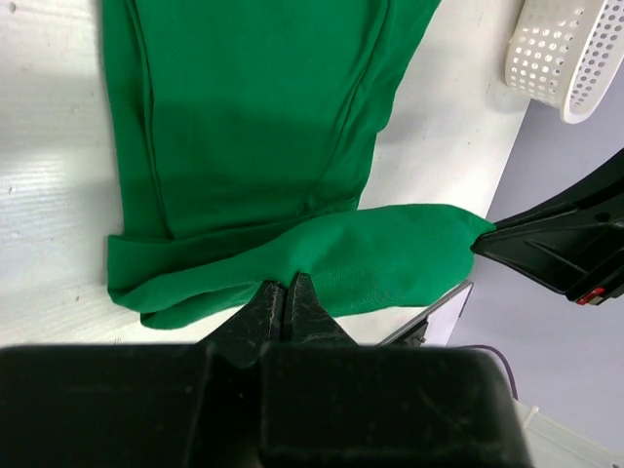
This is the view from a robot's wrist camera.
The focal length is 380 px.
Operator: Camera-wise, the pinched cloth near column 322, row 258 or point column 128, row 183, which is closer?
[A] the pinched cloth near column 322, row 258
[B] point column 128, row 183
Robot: A
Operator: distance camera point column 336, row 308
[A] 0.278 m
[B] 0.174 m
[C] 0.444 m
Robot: B
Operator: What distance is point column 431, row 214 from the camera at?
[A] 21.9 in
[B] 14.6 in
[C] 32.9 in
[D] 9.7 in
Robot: D
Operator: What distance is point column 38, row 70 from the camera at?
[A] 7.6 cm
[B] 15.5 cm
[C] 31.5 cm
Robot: B
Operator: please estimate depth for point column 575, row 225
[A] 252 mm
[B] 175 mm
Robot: A
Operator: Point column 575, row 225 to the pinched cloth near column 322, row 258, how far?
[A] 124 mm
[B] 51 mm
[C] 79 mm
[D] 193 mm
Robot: D
